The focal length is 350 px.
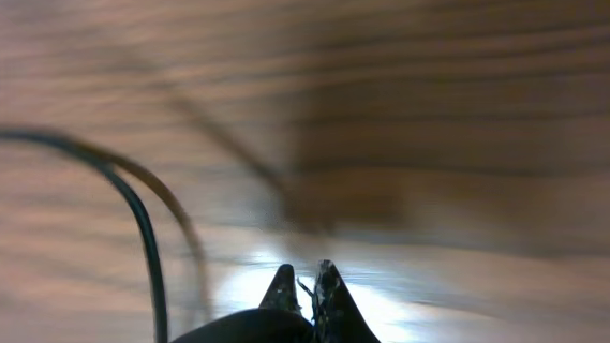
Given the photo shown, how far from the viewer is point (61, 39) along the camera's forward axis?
12.5 cm

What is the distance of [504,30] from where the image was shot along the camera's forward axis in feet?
0.33

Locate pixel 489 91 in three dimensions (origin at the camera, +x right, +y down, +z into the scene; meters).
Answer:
(0.055, -0.024, 0.104)

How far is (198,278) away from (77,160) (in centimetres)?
6.4

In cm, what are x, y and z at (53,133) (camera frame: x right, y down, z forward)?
(-9.6, -1.5, 13.0)

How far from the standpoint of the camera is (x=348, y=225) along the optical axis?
0.12m

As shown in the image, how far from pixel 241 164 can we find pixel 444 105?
0.07 meters

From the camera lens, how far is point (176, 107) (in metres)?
0.12

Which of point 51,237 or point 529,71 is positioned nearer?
point 529,71

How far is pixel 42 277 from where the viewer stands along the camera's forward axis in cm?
13.9

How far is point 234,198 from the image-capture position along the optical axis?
4.77 inches

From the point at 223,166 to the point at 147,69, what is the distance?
0.04 metres

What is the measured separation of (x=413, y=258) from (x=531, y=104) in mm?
58

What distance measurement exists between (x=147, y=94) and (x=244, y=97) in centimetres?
3.6

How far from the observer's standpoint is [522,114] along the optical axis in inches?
4.08

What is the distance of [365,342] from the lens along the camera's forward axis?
0.06 meters

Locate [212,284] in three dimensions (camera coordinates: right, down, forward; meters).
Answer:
(-0.034, 0.042, 0.126)

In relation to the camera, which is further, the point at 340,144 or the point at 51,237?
the point at 51,237

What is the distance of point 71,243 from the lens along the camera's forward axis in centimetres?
13.4

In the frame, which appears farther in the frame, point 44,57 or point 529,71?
point 44,57

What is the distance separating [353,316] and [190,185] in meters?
0.08
